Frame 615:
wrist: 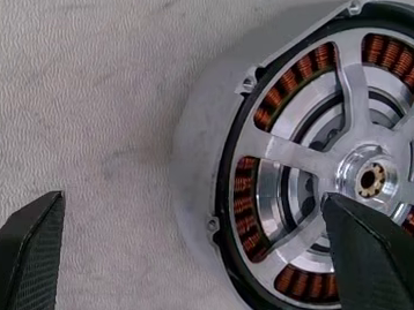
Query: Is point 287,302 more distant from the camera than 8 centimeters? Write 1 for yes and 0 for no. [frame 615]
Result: 1
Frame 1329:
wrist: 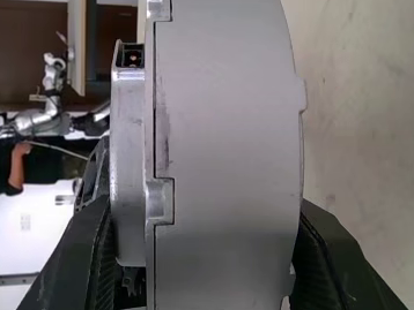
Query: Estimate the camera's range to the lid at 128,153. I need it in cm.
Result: 8.4
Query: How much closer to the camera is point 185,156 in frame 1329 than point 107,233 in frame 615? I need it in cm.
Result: 5.1
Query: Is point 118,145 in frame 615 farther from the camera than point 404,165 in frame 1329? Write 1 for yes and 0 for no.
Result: 0
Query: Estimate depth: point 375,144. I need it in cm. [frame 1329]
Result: 20.4
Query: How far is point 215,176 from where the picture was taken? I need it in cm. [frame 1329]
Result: 7.4
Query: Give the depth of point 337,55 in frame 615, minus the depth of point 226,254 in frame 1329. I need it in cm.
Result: 4.6
